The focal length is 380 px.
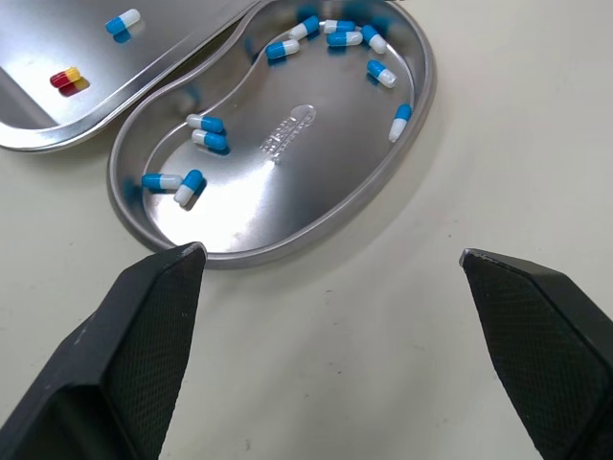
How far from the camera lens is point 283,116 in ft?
0.693

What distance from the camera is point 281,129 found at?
20.8cm

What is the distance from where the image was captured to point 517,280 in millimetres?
77

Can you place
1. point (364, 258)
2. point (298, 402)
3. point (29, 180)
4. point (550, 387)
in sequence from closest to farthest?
point (550, 387) → point (298, 402) → point (364, 258) → point (29, 180)

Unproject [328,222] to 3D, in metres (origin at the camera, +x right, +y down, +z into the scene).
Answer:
(0.009, -0.005, 0.157)

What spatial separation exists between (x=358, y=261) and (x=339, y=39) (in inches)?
5.16

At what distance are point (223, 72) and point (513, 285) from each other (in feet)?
0.599

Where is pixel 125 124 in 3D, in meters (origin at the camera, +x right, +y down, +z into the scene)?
(-0.088, -0.053, 0.180)

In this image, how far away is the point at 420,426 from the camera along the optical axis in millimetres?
142

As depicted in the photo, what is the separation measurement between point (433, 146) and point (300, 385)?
134 millimetres

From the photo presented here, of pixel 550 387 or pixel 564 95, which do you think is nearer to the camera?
pixel 550 387

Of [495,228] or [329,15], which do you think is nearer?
[495,228]

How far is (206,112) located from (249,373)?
14.1 cm

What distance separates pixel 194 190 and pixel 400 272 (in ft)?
0.354

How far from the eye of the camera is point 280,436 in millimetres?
148

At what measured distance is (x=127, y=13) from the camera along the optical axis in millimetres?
235

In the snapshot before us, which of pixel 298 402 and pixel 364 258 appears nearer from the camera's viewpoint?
pixel 298 402

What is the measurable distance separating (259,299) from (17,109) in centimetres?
17.9

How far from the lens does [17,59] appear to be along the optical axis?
0.773ft

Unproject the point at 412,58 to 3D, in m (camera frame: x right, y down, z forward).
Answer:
(0.058, -0.097, 0.205)

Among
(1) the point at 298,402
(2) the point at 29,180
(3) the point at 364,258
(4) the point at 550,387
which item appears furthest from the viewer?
(2) the point at 29,180

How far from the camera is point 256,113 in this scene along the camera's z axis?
0.685 ft

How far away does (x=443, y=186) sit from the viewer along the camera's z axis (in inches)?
7.27
